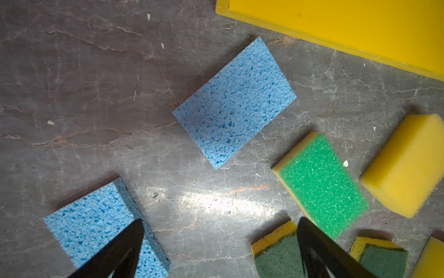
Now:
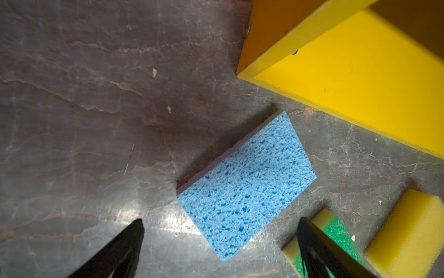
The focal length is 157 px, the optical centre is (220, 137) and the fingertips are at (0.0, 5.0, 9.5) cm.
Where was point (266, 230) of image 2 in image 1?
[254, 149]
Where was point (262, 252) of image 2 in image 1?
[252, 169]
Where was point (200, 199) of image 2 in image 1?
[191, 113]
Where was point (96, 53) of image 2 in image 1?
[106, 6]
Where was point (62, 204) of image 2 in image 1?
[93, 121]
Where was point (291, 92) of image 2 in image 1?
[265, 19]
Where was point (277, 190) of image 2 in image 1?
[258, 108]
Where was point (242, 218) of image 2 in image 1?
[228, 132]
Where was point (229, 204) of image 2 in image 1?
[216, 119]
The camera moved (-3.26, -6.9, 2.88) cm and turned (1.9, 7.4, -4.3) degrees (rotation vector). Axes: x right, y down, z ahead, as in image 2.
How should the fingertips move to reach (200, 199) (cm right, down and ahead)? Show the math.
In image 1: (191, 113)
Lens distortion: small
With the camera's turn undone = (191, 113) rotated by (-1.9, -7.4, 4.3) degrees = (171, 115)
Disparity in y = 115 − 199 = -84 px
Pixels from centre = 115 − 137 = -22 px
Depth = (focal length × move down − pixels from centre × move ahead) ÷ disparity = (157 × (-6.9) − (-22) × 2.88) ÷ (-84) = (-1083.3 − (-63.36)) ÷ (-84) = -1019.94 ÷ (-84) = 12.1 cm
Right of the camera ≈ -1.5 cm
Down from the camera ≈ 4.4 cm
From the fingertips = (right, down, depth) − fingertips = (-1.5, 4.4, 12.1) − (0.0, 5.0, 9.5) = (-1.5, -0.6, 2.6) cm
Would closing now pinch that exact spot? no
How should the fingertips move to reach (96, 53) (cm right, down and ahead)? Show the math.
In image 1: (106, 6)
Lens distortion: small
With the camera's turn undone = (106, 6) rotated by (-1.9, -7.4, 4.3) degrees = (87, -8)
Disparity in y = -8 − 53 = -61 px
Pixels from centre = -8 − 137 = -145 px
Depth = (focal length × move down − pixels from centre × move ahead) ÷ disparity = (157 × (-6.9) − (-145) × 2.88) ÷ (-61) = (-1083.3 − (-417.6)) ÷ (-61) = -665.7 ÷ (-61) = 10.9 cm
Right of the camera ≈ -8.6 cm
Down from the camera ≈ -5.5 cm
From the fingertips = (right, down, depth) − fingertips = (-8.6, -5.5, 10.9) − (0.0, 5.0, 9.5) = (-8.6, -10.5, 1.4) cm
Would closing now pinch that exact spot? no
